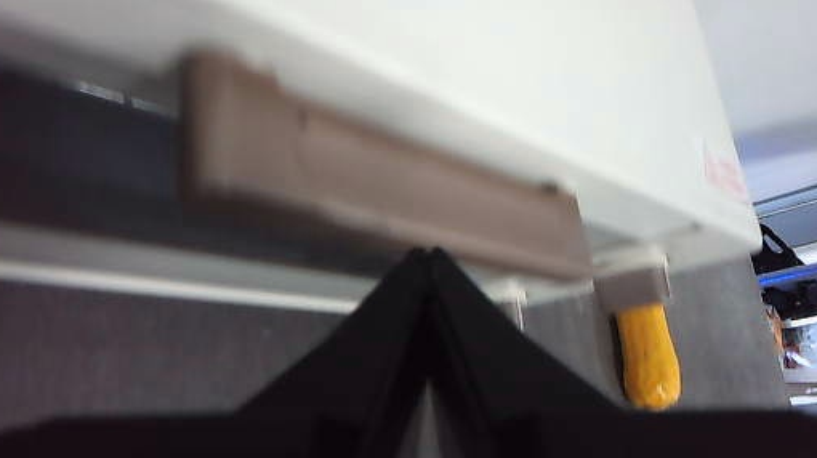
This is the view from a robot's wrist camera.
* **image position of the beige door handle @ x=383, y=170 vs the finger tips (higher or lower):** higher
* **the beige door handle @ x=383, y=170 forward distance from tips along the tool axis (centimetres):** 4.3
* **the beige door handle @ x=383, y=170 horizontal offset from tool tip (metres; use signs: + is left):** 0.010
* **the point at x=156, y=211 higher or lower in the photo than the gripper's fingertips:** higher
